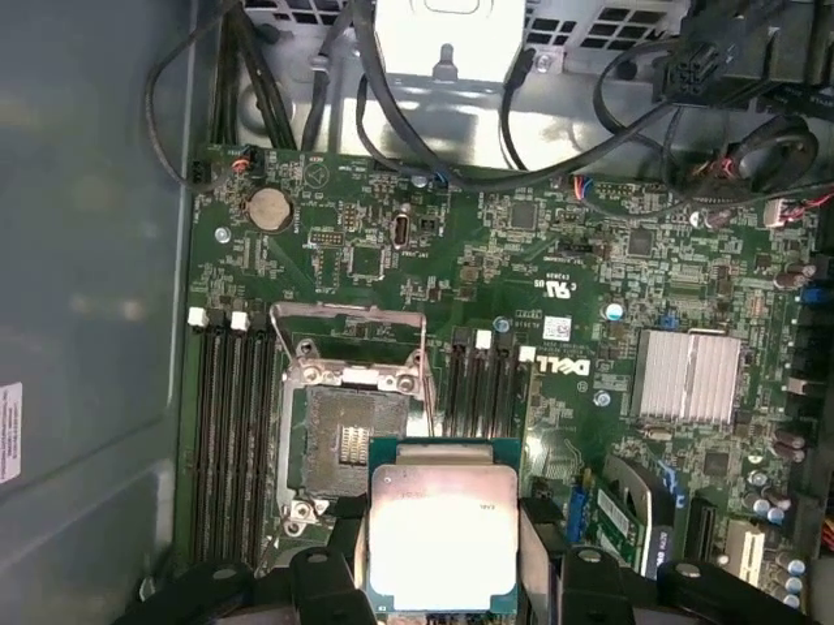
The breadth of the finned heatsink at (691, 379) is about 4.7 cm.
Between the socket at (355, 429) and the cpu at (441, 533), the one that lies farther from the camera is the socket.
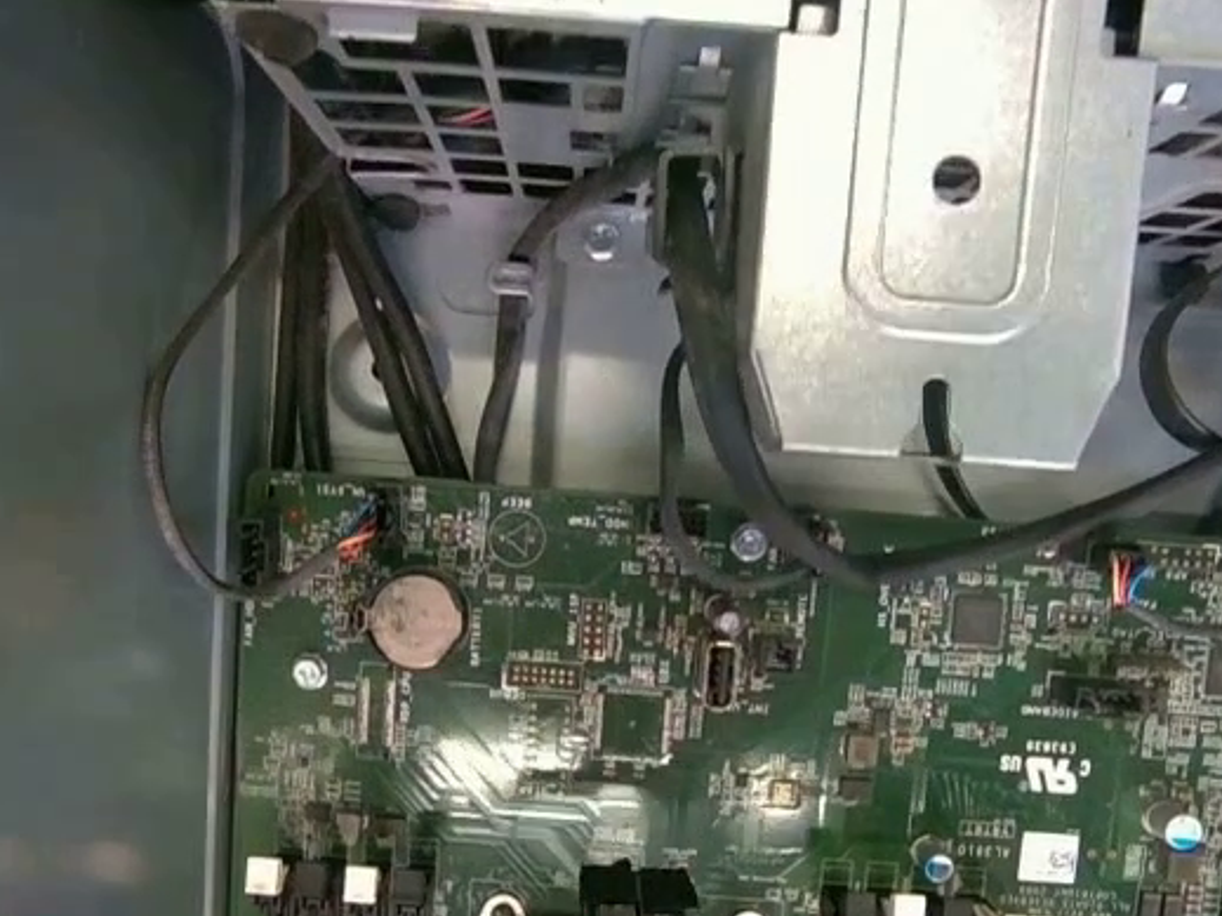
The breadth of the round coin battery at (415, 613) is about 2.1 cm.
Between the round coin battery at (415, 613) and the grey metal drive cage at (935, 231), the one that lies farther from the camera is the round coin battery.
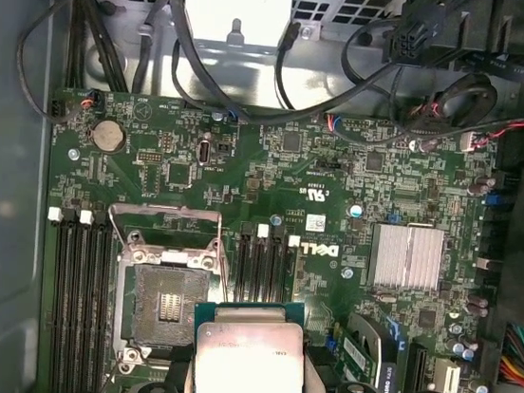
The breadth of the silver heatsink at (407, 257) is about 4.7 cm.
Between the cpu at (246, 373) and the open black socket at (162, 302), the one that lies farther from the camera is the open black socket.
